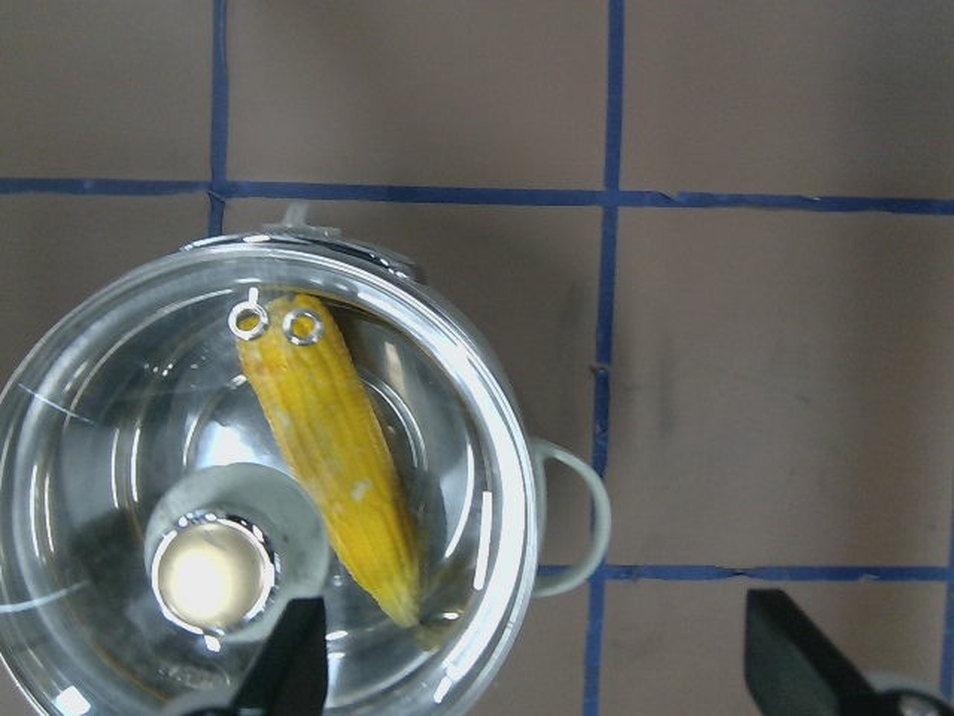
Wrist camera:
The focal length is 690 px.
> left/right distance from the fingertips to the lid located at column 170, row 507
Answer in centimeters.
12.8cm to the left
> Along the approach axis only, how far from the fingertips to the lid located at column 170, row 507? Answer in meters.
0.098m
